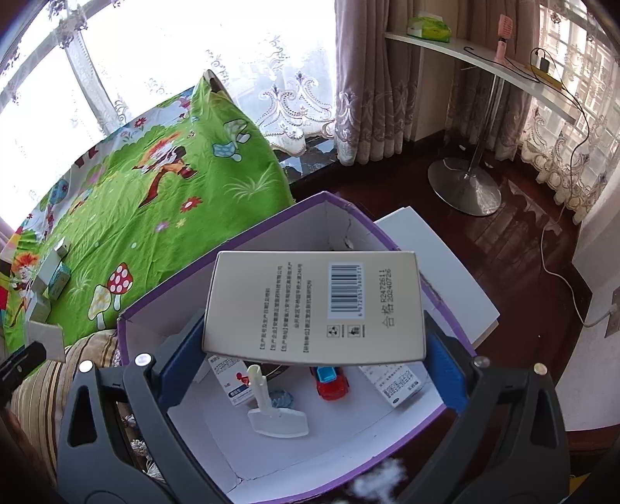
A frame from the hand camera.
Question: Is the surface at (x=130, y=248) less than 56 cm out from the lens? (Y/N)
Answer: Y

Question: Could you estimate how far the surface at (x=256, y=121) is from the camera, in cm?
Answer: 85.5

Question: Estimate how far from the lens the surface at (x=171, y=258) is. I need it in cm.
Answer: 24.7

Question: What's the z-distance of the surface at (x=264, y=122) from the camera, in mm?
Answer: 873

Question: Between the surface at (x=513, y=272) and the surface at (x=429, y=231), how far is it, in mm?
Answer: 833

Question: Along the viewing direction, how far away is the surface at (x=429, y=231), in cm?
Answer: 35.0

